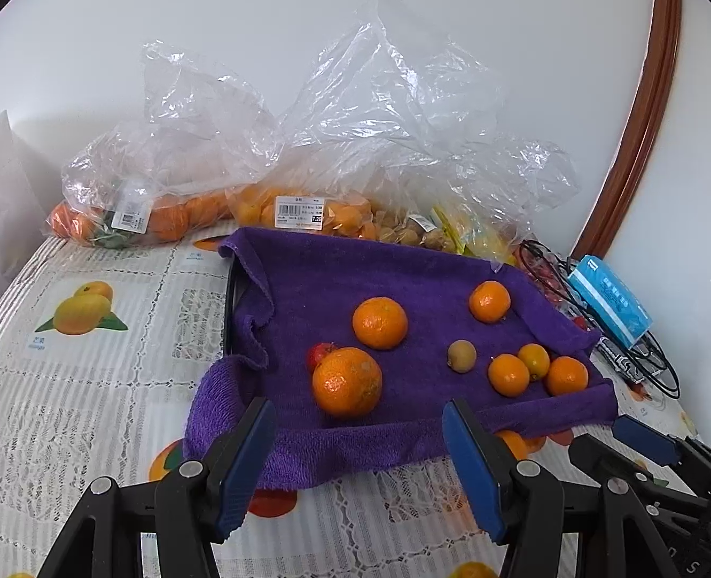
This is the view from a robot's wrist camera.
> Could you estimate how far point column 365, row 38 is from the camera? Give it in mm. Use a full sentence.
In this image, the depth of point column 365, row 38 is roughly 213 mm.
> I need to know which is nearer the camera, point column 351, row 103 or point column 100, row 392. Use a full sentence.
In the comparison between point column 351, row 103 and point column 100, row 392, the closer to the camera is point column 100, row 392.
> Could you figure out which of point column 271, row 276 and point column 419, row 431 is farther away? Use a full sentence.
Depth comparison of point column 271, row 276 and point column 419, row 431: the farther is point column 271, row 276.
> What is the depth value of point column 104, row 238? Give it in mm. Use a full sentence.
Seen from the camera, point column 104, row 238 lies at a depth of 250 mm.
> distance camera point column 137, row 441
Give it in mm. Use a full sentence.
The camera's distance to point column 137, row 441 comes out to 139 mm.
